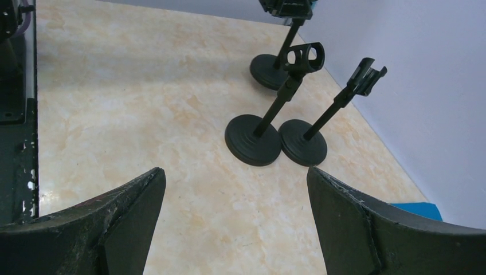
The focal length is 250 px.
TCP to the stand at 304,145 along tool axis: 22.8 centimetres
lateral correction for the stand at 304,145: right
